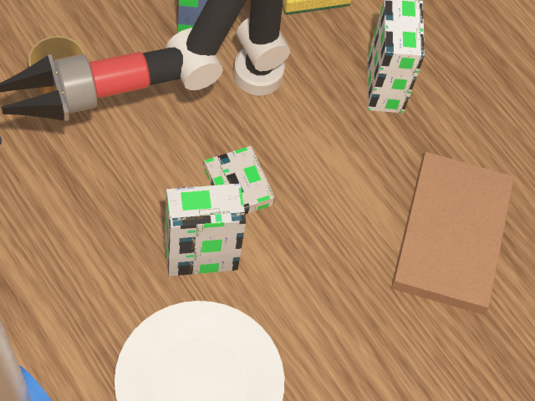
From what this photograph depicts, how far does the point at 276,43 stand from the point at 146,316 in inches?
17.30

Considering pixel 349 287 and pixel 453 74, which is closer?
pixel 349 287

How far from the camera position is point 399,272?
1649 mm

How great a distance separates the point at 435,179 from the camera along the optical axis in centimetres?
172.5

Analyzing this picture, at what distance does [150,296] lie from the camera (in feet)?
5.338

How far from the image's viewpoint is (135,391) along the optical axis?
1550mm

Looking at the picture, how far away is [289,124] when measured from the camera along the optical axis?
1779 millimetres

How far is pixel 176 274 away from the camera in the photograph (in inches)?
64.60

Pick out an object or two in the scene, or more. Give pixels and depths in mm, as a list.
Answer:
- box (244,173): 1702 mm

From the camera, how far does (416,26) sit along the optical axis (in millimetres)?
1691

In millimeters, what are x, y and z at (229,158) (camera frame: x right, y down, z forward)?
(-56, -62, 1712)

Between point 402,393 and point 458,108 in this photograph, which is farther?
point 458,108

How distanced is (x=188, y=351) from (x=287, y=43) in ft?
1.788

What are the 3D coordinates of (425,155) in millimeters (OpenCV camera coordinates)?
(238, -67, 1743)

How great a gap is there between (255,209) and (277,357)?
23.4cm

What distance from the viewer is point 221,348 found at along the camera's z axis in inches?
62.86

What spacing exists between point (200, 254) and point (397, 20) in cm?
45.1

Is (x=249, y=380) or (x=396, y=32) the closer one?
(x=249, y=380)
